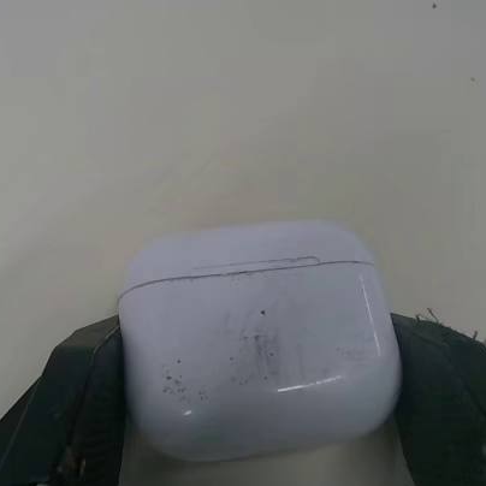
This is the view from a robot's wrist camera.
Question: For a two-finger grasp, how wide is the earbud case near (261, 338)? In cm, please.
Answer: Approximately 4.8 cm

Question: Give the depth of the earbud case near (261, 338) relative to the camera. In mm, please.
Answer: Approximately 80 mm

